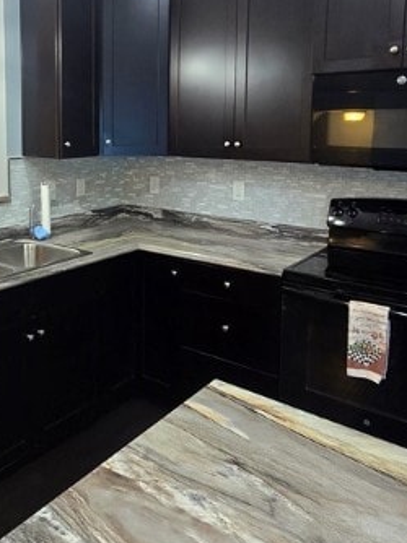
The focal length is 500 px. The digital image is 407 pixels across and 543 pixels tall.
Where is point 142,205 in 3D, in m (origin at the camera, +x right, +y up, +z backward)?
(-0.44, 0.48, -3.40)

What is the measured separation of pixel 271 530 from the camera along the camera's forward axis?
86cm

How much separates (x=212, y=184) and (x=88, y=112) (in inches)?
35.7

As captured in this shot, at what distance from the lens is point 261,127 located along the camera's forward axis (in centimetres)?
254

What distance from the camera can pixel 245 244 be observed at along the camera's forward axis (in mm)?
2814

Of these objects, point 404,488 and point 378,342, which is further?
point 378,342

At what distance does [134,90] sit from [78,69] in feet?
1.17

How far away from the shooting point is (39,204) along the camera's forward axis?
277cm

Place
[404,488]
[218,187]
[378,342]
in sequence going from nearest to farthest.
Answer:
[404,488] → [378,342] → [218,187]

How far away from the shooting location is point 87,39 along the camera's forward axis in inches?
97.4

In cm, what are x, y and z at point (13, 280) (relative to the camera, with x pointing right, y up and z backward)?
(-82, -3, -208)

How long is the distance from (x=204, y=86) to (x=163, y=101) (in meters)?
0.27

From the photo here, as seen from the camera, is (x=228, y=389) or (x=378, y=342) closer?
(x=228, y=389)

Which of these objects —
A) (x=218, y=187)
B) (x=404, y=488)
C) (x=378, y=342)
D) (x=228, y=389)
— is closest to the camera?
(x=404, y=488)

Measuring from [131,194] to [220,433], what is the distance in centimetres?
256

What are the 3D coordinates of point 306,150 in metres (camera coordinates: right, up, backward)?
(0.48, 0.60, -2.44)

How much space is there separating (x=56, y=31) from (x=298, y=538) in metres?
2.35

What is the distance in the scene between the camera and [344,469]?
1.01m

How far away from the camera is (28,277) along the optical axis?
214 centimetres

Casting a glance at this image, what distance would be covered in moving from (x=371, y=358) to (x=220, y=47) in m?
1.65

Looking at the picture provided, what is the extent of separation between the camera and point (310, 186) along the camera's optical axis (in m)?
2.80

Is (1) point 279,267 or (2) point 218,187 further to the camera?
(2) point 218,187

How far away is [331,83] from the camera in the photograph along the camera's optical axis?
7.26 feet
